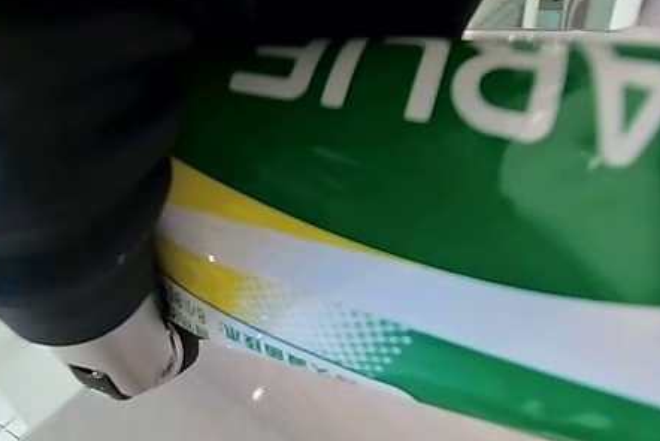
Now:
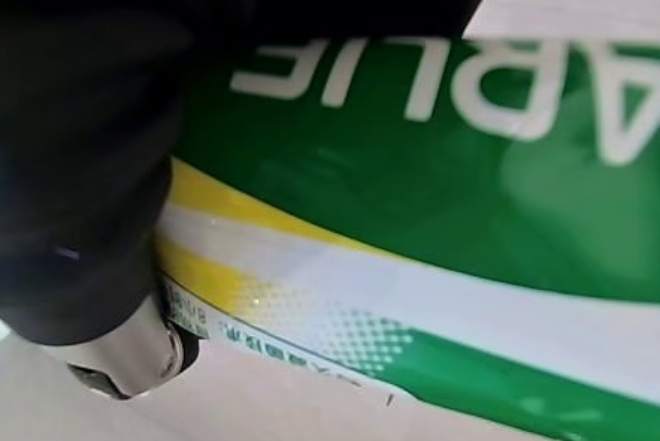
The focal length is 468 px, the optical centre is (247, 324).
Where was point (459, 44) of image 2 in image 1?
on the gripper
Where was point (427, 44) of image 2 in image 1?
on the gripper
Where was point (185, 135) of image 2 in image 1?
on the gripper
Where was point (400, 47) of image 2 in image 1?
on the gripper
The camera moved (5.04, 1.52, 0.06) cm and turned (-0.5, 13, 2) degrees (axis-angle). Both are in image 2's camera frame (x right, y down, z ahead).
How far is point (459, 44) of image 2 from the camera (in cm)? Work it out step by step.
Same point in image 1: it moves with the camera, so can't triangulate
Depth ~ 7.6 cm
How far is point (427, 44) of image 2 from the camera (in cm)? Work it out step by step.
Same point in image 1: it moves with the camera, so can't triangulate
Depth ~ 7.8 cm
